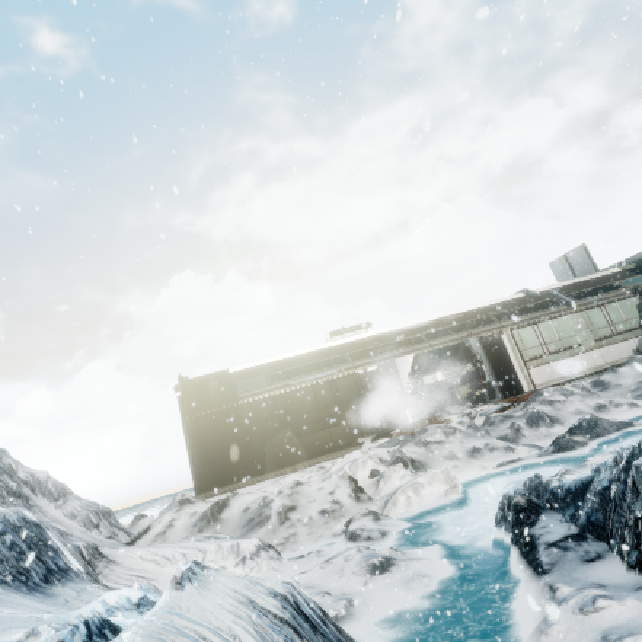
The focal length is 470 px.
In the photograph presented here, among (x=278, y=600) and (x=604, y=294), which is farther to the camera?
(x=604, y=294)

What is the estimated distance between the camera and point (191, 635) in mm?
4189

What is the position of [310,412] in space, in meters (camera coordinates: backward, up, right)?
(-18.87, -3.51, -0.47)

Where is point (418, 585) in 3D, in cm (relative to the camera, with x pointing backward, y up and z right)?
(-713, -367, 134)

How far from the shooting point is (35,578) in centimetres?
692

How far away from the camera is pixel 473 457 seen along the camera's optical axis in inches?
549

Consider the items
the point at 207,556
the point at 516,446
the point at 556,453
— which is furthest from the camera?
the point at 516,446

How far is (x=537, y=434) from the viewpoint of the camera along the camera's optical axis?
49.0 feet

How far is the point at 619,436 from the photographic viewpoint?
13.2 meters

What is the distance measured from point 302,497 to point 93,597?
6.50 m

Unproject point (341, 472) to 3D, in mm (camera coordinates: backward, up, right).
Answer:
(-14140, -4291, 532)

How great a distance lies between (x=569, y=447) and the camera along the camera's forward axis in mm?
12800

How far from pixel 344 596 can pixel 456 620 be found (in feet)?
5.16

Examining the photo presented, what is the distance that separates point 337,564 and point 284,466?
10167 mm

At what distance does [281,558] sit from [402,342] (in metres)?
16.9

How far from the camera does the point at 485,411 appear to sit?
1846cm

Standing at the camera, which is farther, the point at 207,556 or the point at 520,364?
the point at 520,364

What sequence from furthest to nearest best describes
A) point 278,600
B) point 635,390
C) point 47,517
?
point 635,390
point 47,517
point 278,600

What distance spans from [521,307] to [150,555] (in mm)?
19740

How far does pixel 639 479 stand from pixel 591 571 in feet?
4.01

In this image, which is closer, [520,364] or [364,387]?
[364,387]

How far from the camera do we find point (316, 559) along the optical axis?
377 inches

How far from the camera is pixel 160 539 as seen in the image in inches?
503
